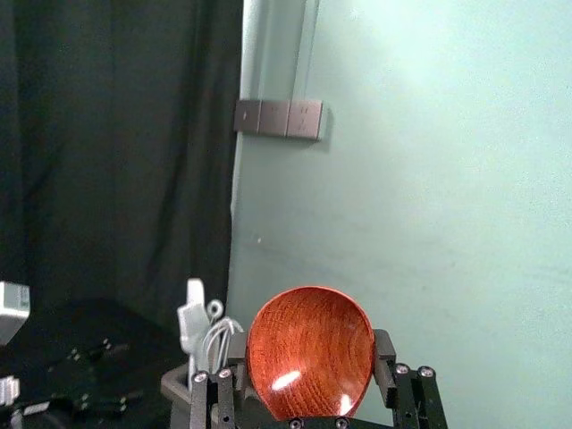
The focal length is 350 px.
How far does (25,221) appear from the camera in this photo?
2.362 feet

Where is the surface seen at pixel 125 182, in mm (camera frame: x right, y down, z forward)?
(-383, -78, 840)

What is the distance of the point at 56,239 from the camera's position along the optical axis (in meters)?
0.77

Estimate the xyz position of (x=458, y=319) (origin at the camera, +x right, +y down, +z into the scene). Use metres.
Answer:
(0.364, 0.220, 0.738)

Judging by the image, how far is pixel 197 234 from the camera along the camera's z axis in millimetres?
982

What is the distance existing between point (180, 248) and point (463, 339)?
72.4 cm

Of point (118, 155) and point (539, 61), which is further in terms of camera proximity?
point (118, 155)

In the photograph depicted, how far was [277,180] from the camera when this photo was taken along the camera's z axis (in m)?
0.94

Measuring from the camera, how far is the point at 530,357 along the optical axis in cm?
67.6

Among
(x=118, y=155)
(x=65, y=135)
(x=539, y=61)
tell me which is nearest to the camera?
(x=539, y=61)

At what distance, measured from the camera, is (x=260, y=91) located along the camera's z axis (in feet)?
3.15

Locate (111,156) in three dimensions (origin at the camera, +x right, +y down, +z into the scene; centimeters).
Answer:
(-40.1, -13.4, 80.6)

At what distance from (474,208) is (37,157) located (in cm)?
89.2

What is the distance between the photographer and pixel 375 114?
799mm

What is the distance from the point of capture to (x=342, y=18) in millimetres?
826

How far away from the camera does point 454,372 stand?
2.452ft

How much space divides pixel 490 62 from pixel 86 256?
967 mm

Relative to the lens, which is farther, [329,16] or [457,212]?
[329,16]

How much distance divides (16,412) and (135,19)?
774 mm

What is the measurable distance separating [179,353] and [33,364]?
1.034 feet

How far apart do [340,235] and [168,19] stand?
0.66 metres

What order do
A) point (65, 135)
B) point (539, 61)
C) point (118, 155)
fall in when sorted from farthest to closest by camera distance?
point (118, 155) → point (65, 135) → point (539, 61)

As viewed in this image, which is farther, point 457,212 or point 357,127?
point 357,127
